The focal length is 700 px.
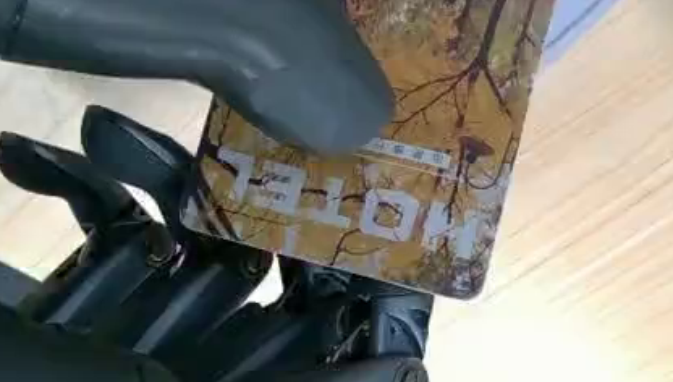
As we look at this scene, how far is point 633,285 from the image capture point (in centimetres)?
24.8

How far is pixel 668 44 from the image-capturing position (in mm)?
182

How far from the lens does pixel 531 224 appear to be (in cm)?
22.0

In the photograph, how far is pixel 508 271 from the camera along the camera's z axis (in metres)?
0.233
